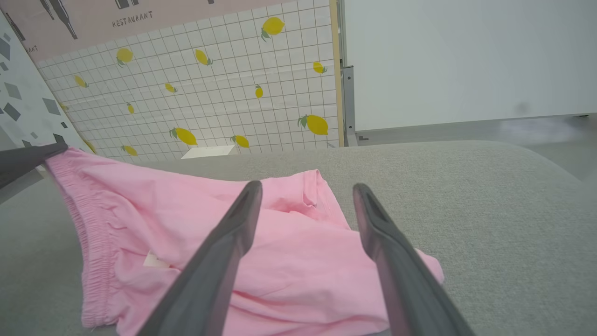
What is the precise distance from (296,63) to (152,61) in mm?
546

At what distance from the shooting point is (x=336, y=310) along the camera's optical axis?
177 millimetres

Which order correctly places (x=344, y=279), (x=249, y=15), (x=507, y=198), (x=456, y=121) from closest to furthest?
(x=344, y=279)
(x=507, y=198)
(x=249, y=15)
(x=456, y=121)

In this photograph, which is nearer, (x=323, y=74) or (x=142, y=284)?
(x=142, y=284)

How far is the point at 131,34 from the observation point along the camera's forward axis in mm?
800

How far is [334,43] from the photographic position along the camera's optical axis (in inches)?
28.98

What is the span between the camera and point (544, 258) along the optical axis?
7.63 inches

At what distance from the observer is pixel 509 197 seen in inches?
10.18

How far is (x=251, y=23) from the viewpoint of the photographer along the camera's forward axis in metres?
0.736

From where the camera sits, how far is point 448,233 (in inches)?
8.97

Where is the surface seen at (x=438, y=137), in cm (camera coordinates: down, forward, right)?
(-13.0, 102.3, 61.9)

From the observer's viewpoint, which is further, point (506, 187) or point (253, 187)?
point (506, 187)

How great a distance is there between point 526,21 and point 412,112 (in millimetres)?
459

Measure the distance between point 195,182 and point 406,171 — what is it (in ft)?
0.922

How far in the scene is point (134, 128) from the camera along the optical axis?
1.032m

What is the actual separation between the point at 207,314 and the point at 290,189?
0.791 ft

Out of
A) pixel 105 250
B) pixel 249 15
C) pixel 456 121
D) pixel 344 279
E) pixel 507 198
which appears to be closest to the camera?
pixel 344 279

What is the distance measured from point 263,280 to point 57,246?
311 mm

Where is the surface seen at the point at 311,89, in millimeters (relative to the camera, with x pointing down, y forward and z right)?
(-275, 824, 44)

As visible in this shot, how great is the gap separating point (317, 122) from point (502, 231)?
0.719 meters

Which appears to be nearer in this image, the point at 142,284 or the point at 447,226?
the point at 142,284

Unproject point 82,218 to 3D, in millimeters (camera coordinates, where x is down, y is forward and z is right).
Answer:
(50, 214, -208)

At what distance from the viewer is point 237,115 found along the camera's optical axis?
0.923 m
